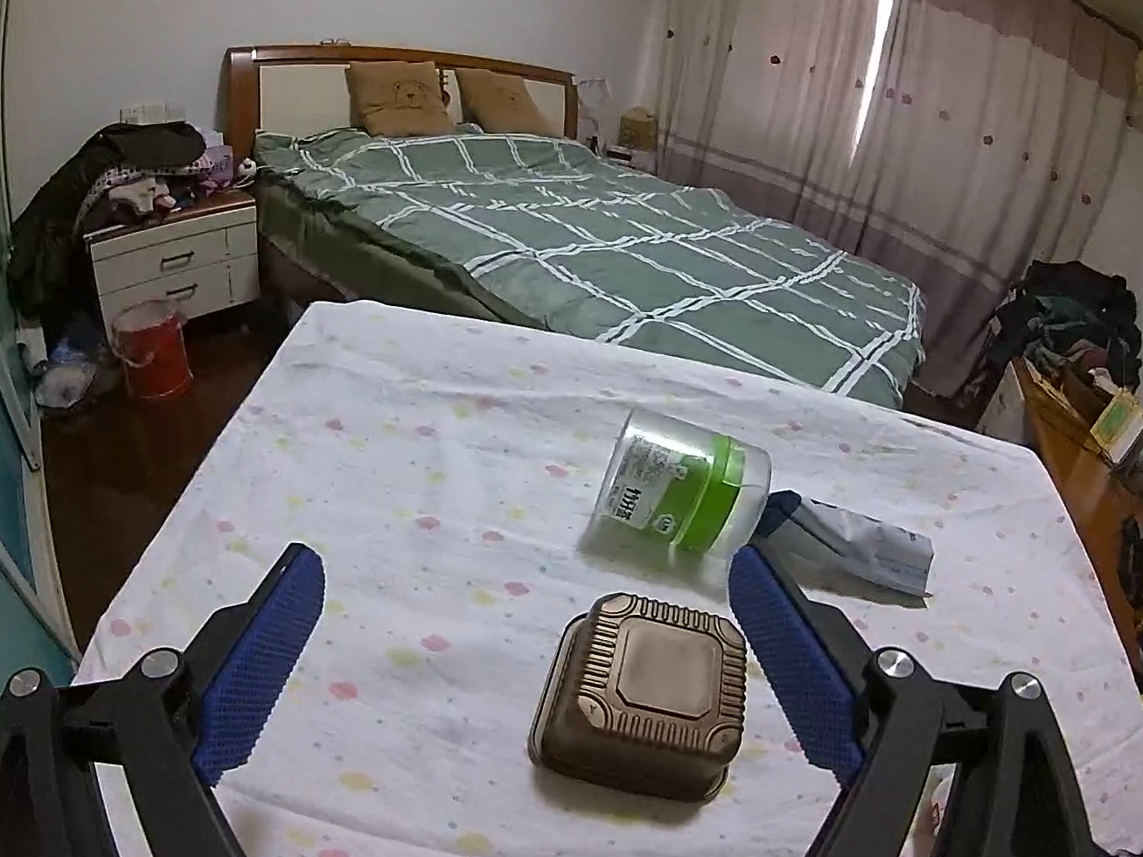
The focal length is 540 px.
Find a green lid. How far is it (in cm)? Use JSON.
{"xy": [710, 497], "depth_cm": 21.6}
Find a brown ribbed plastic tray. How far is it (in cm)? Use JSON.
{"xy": [641, 699], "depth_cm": 14.4}
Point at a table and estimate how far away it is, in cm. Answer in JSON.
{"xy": [386, 463], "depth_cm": 25.7}
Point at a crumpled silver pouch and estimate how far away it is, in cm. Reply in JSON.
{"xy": [853, 546], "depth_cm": 22.4}
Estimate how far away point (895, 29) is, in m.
1.777
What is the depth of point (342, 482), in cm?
24.2
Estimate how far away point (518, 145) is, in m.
2.081
